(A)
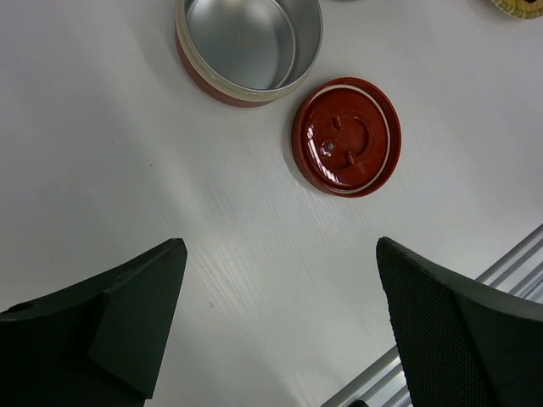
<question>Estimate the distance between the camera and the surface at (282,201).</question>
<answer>319 millimetres</answer>
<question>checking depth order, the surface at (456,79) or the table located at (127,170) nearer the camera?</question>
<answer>the table located at (127,170)</answer>
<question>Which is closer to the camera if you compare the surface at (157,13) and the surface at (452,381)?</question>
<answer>the surface at (452,381)</answer>
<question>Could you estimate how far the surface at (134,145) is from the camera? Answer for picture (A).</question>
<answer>271 millimetres</answer>
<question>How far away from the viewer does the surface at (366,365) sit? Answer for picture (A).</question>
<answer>366 millimetres</answer>
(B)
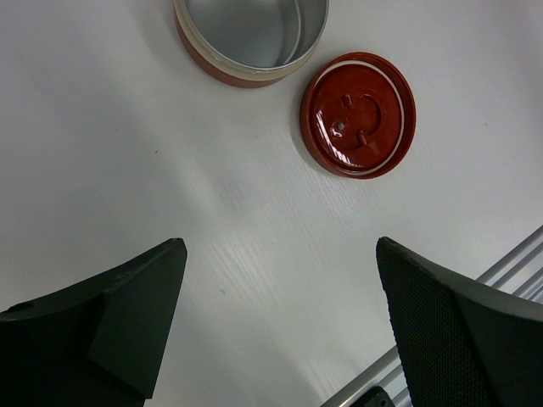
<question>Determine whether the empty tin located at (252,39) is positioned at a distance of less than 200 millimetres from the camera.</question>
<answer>no</answer>
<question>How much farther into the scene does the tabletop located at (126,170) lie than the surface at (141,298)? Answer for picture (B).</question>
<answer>160 millimetres</answer>
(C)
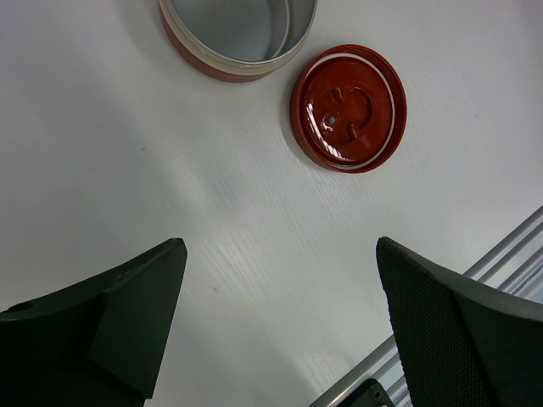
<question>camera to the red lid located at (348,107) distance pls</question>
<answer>315 millimetres</answer>
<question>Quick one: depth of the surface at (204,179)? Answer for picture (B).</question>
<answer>285 millimetres</answer>
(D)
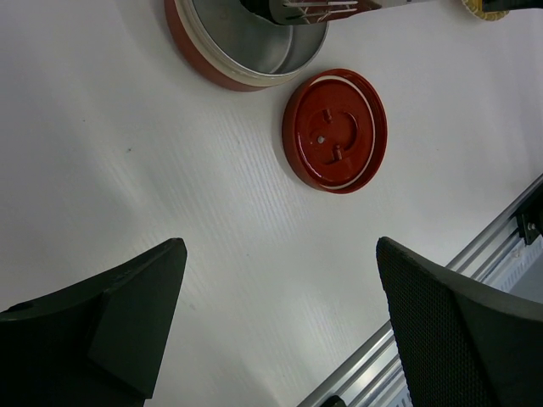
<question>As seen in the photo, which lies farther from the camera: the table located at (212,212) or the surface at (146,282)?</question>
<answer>the table located at (212,212)</answer>
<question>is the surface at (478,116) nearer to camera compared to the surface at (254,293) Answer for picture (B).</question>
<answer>no</answer>
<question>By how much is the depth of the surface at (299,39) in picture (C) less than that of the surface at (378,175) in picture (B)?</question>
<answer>72 millimetres</answer>
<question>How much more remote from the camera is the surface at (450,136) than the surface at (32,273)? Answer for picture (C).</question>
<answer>118 millimetres</answer>
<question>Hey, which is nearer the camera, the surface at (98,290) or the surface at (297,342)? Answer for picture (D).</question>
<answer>the surface at (98,290)</answer>
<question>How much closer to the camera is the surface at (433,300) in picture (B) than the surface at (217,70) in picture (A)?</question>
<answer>194 millimetres</answer>
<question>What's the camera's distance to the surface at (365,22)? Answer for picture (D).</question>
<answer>334 millimetres</answer>
